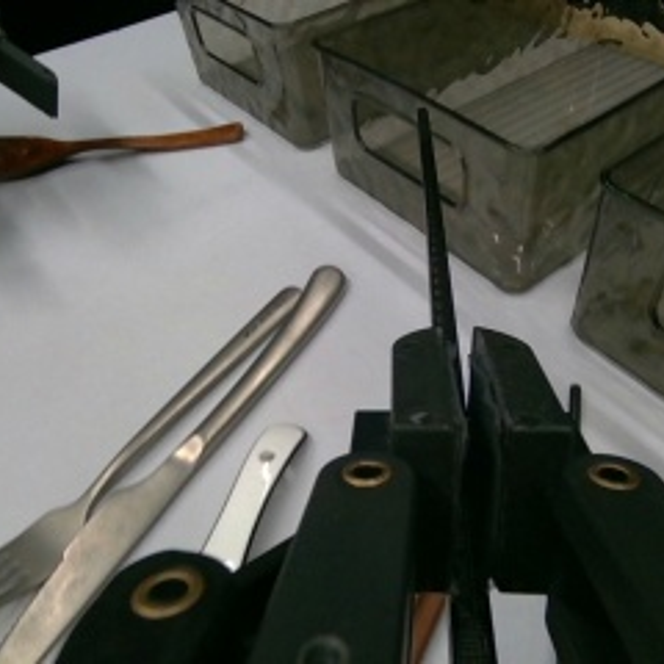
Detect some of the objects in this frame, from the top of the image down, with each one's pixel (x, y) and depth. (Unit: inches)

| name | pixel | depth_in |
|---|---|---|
| gray transparent plastic bin | [258, 56] | 13.9 |
| silver metal handle utensil | [231, 538] | 7.8 |

